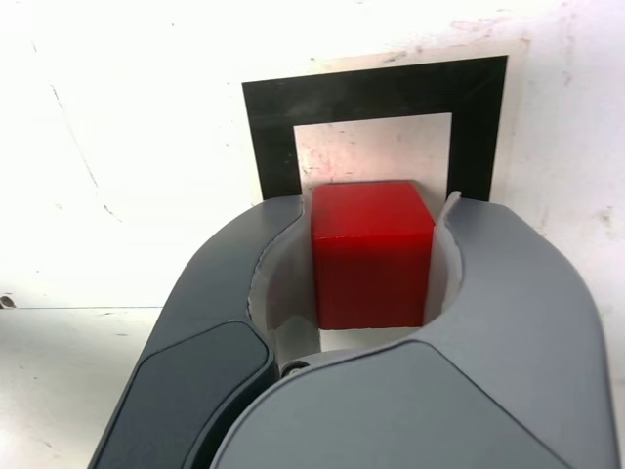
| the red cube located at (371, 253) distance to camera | 0.120 metres |
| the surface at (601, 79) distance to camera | 0.135 metres |
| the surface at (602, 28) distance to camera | 0.127 metres |
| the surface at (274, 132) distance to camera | 0.155 metres |
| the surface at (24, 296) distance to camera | 0.217 metres |
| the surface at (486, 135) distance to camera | 0.148 metres |
